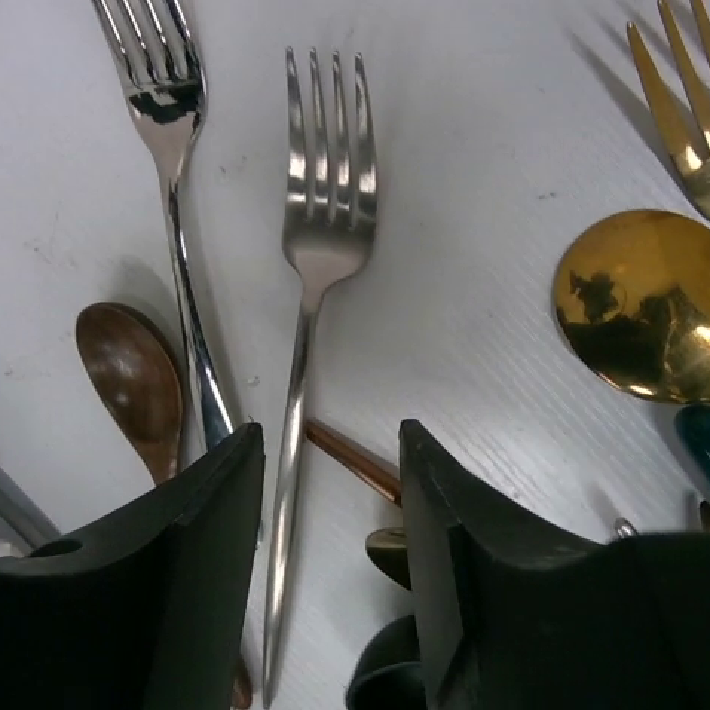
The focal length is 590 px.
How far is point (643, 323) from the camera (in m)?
0.14
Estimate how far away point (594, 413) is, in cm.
15.4
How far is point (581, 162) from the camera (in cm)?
13.7
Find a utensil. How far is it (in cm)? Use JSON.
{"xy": [654, 294], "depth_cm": 13.5}
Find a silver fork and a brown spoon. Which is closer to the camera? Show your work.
Silver fork: pixel (330, 205), depth: about 15.8 cm
Brown spoon: pixel (122, 349), depth: about 17.8 cm
Comparison: 15.8 < 17.8
Answer: silver fork
